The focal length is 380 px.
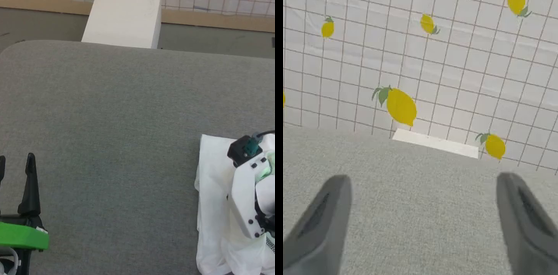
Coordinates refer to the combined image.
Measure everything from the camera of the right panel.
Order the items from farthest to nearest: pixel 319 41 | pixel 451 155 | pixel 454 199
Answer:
1. pixel 319 41
2. pixel 451 155
3. pixel 454 199

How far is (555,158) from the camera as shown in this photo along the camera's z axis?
0.994 metres

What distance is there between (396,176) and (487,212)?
0.102m

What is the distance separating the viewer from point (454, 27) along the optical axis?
89.9 cm

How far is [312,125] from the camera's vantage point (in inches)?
41.14

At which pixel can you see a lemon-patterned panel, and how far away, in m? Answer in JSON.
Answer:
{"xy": [418, 49], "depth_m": 0.930}

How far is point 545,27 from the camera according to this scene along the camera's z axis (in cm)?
87.4

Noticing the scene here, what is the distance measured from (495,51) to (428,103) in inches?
8.06

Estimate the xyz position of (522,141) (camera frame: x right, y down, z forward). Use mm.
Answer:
(260, 10, 989)

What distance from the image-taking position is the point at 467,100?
0.964 metres

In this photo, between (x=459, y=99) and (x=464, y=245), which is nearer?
(x=464, y=245)

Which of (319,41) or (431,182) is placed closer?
(431,182)

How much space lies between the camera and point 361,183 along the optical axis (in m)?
0.384

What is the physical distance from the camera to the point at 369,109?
1012mm

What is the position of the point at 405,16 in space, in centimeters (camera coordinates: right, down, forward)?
(-3.5, -28.0, 90.3)

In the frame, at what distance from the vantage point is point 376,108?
1010 millimetres

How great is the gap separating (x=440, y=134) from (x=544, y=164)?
0.282 metres

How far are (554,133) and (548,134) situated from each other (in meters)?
0.013
